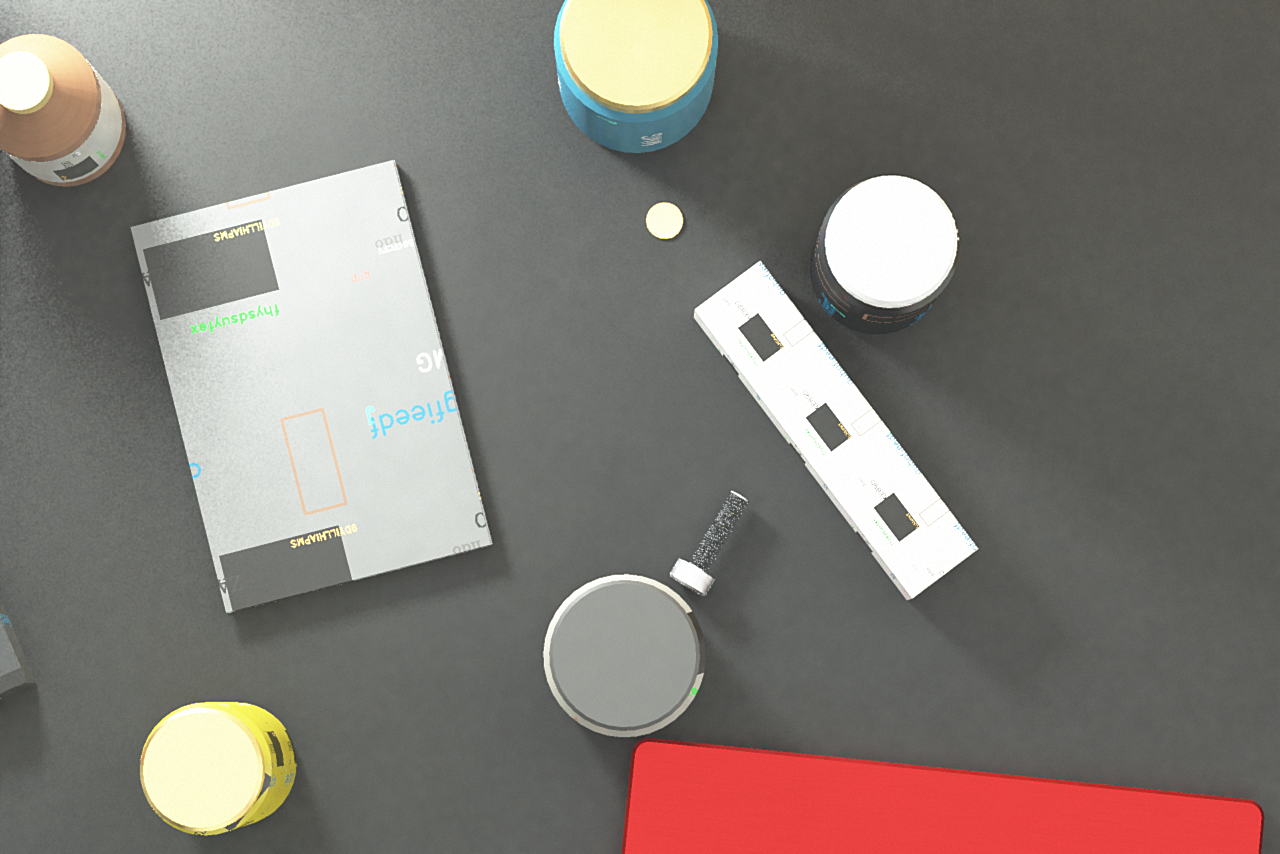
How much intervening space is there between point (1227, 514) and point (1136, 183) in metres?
0.189

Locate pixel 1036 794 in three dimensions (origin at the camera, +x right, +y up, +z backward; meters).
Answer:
(0.215, -0.199, -1.812)

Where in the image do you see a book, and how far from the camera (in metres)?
(311, 386), 1.829 metres

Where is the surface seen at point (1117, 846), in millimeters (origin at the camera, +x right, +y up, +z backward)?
(258, -227, -1810)

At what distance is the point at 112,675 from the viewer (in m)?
1.828

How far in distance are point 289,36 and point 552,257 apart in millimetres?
191

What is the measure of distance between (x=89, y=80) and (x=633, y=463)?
0.359 metres

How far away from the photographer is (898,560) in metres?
1.797

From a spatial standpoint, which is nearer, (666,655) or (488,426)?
(666,655)

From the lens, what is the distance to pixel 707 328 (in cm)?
181.5

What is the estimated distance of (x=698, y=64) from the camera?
173.1cm

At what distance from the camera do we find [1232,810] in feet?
5.943

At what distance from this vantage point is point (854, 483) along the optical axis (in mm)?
1800

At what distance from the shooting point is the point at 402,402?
1.828 meters

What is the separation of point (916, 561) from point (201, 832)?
40.7cm

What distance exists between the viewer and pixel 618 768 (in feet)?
5.987

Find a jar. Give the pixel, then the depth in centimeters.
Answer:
(624, 655), 168.9 centimeters

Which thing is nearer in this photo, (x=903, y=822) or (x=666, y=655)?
(x=666, y=655)

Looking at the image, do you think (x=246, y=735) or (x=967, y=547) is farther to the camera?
(x=967, y=547)
